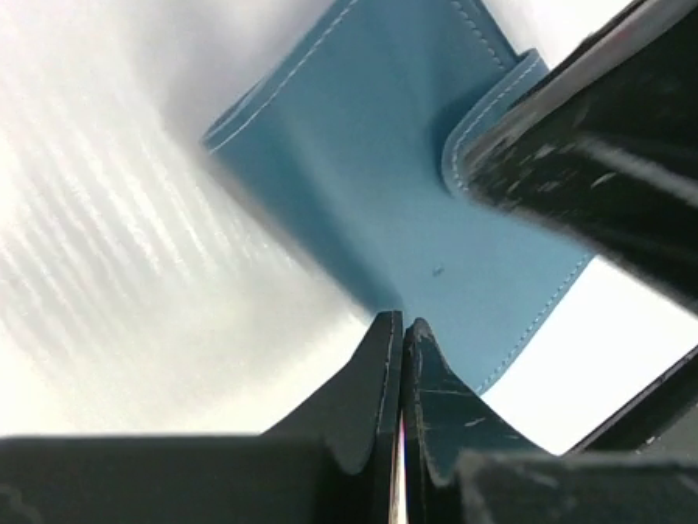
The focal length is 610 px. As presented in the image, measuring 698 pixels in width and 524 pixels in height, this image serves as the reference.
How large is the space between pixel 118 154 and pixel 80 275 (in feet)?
0.095

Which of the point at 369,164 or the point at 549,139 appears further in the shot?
the point at 369,164

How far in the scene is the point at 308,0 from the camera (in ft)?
0.482

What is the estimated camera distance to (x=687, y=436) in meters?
0.234

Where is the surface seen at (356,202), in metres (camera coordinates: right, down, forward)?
(0.002, -0.015, 0.151)

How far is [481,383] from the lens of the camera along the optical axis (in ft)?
0.577

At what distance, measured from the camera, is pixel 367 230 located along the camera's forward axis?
0.154 metres

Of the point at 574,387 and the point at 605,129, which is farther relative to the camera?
the point at 574,387

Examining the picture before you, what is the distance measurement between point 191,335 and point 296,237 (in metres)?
0.036

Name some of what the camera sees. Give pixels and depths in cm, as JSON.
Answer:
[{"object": "white table", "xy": [62, 98], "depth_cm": 13.3}, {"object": "folded teal wallet", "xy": [366, 115], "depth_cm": 14.8}]

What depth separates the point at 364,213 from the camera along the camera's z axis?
15.3 cm

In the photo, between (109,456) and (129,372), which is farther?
(129,372)

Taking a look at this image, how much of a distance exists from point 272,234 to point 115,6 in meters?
0.061

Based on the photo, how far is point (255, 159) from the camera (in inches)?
5.56

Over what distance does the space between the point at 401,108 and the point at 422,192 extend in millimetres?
22

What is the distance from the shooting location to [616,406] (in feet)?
0.714

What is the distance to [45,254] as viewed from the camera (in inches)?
5.46

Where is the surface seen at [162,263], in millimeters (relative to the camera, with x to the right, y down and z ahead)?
(-44, 0, 148)
